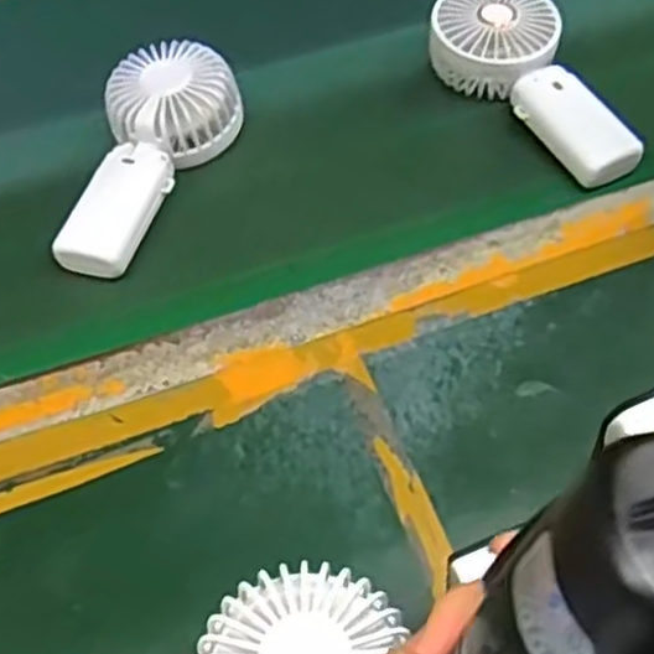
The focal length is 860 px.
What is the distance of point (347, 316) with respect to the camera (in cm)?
49.3

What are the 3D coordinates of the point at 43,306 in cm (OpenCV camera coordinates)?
(-17.9, -1.3, 54.9)

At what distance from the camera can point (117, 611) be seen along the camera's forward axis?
39.4 cm

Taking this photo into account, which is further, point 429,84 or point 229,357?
point 429,84

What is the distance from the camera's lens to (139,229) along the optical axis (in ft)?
1.750

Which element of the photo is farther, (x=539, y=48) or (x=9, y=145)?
(x=9, y=145)

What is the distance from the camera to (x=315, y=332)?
0.488 meters

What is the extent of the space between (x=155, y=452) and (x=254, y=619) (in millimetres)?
142

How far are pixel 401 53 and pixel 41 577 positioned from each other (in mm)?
440

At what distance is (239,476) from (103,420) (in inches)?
3.32

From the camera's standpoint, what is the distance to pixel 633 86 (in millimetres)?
615

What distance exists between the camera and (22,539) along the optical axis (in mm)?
423

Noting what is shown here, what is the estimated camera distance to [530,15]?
0.585m

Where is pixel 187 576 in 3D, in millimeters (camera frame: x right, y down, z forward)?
(-66, 118, 403)

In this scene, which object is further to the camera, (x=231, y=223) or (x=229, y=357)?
(x=231, y=223)

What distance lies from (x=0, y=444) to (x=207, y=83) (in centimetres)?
26.2

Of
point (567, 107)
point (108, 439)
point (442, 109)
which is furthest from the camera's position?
point (442, 109)

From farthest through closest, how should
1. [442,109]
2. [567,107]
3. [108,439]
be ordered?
[442,109] → [567,107] → [108,439]

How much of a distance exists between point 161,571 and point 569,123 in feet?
1.193

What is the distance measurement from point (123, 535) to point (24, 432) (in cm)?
8.8

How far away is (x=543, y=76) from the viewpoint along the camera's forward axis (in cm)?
56.7

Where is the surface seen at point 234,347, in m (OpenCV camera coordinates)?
(-0.052, 0.012, 0.486)

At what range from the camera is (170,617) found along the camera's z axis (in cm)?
39.1
